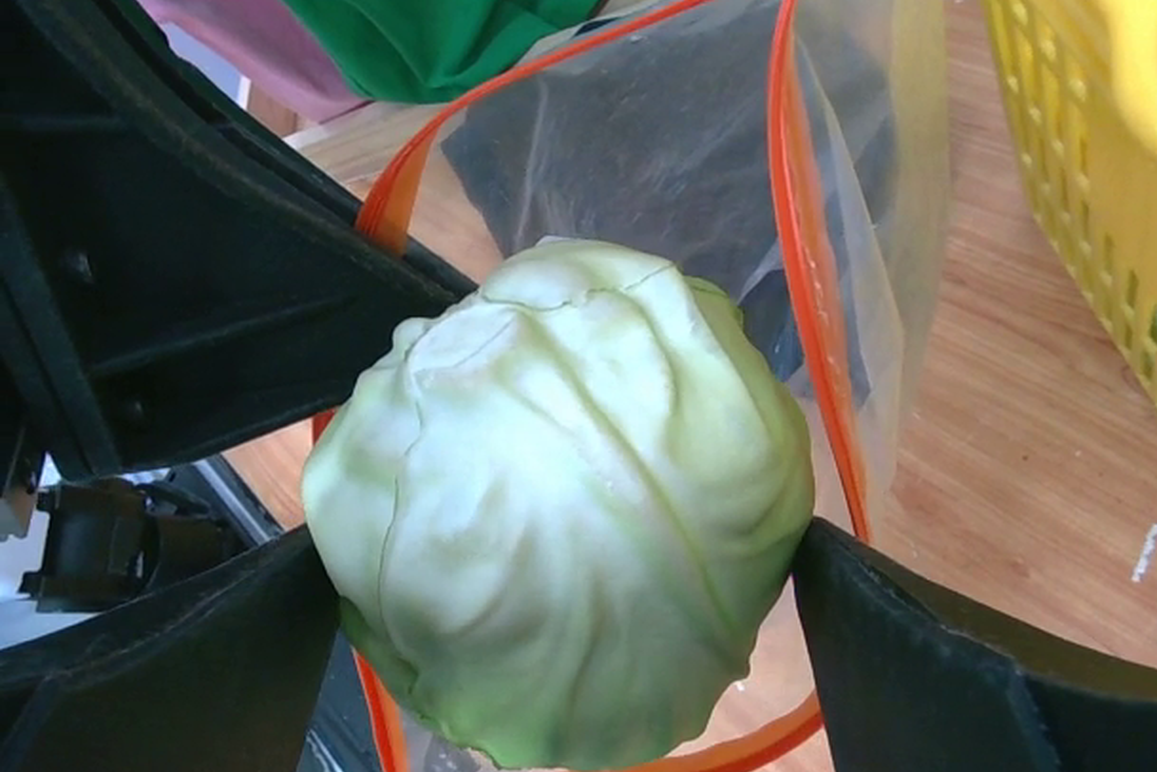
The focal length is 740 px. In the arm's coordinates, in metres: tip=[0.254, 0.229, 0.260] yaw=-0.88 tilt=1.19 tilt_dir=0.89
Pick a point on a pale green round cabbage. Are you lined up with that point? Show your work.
Pale green round cabbage: pixel (570, 491)
Where the gripper would land if lowered vertically: (570, 535)
Gap right in the picture ≈ 0.022 m
Gap up in the picture ≈ 0.000 m
Picture right, in the arm's axes = (cos(yaw), sin(yaw)) = (cos(-0.88), sin(-0.88)) = (0.637, -0.771)
Picture up, in the arm's axes = (-sin(yaw), cos(yaw)) = (0.771, 0.637)
Move = gap right × picture right + gap up × picture up = 0.022 × (0.637, -0.771) + 0.000 × (0.771, 0.637) = (0.014, -0.017) m
Goal = tip + move = (0.254, 0.229) + (0.014, -0.017) = (0.268, 0.212) m
Length of the move = √(0.014² + (-0.017)²) = 0.022 m
Lined up (within 0.02 m)? 0.022 ≥ 0.02, so no
